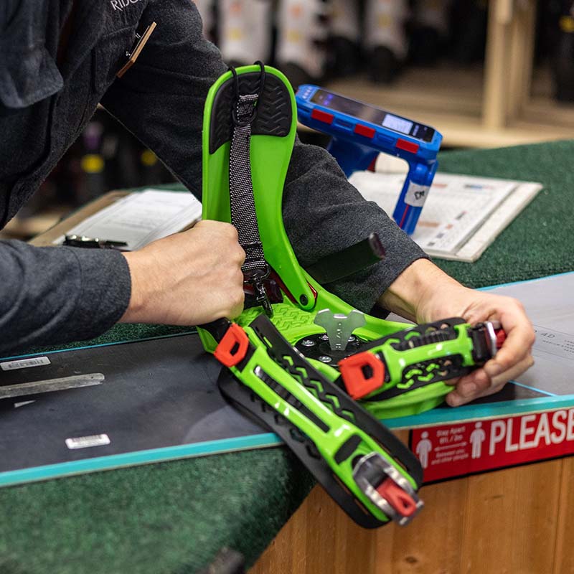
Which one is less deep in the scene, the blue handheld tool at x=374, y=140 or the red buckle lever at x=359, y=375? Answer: the red buckle lever
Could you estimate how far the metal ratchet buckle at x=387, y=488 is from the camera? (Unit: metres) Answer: 1.08 m
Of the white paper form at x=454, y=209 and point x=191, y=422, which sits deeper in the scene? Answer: the white paper form at x=454, y=209
